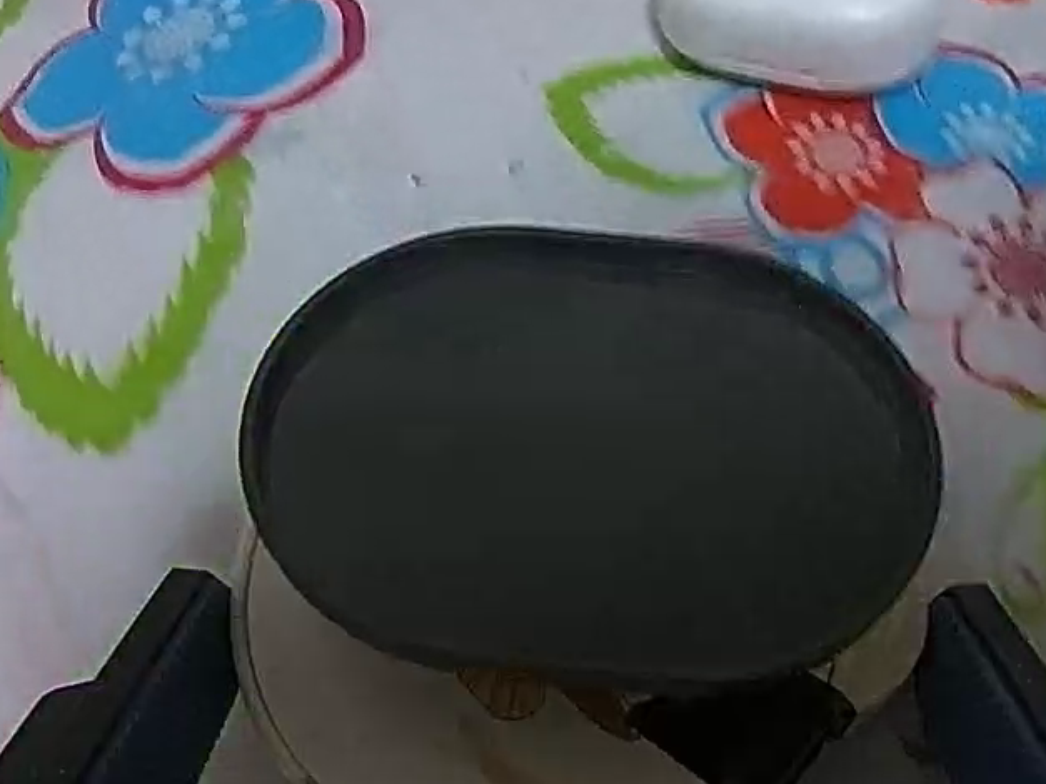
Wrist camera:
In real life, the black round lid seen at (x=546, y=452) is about 74 millimeters long.
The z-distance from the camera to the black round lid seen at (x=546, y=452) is 106 millimeters.
